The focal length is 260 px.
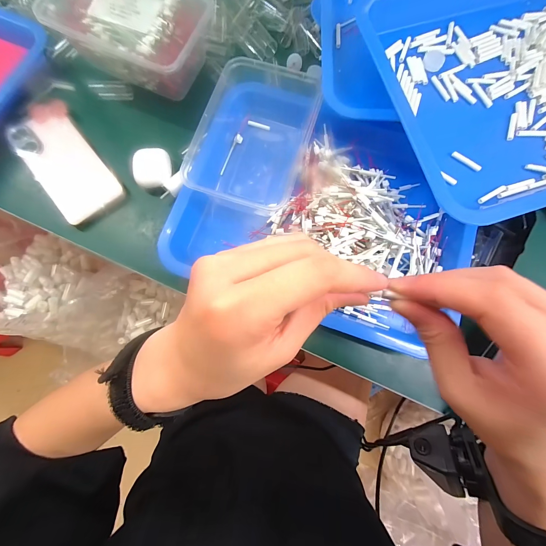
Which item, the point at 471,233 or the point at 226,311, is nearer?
the point at 226,311

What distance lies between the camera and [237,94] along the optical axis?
339 millimetres

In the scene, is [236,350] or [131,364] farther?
[131,364]

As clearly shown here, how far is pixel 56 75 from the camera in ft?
1.196

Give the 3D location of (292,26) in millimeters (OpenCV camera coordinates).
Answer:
(27, -352, 367)

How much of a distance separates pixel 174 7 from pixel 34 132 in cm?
24.1

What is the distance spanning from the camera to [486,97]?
0.893 ft

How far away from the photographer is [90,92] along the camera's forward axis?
0.358 m

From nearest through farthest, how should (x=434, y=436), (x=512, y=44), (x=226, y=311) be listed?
1. (x=226, y=311)
2. (x=434, y=436)
3. (x=512, y=44)

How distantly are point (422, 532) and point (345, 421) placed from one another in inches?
25.56

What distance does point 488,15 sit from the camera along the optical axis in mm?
292

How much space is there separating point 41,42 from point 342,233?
0.483 m

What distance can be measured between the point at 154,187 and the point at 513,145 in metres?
0.402

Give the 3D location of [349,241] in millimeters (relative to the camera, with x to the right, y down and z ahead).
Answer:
(78, -33, 264)

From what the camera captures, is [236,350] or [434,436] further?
[434,436]

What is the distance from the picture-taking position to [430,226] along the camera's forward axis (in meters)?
0.309

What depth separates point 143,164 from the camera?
321 millimetres

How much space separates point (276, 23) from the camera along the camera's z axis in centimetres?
36.6

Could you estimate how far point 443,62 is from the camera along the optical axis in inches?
10.88

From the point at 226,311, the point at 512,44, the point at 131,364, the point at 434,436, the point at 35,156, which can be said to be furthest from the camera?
the point at 35,156

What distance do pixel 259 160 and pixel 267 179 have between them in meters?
0.029

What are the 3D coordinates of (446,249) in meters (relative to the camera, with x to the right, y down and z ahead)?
(0.201, -0.027, 0.298)

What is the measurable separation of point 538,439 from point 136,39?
46.7 cm
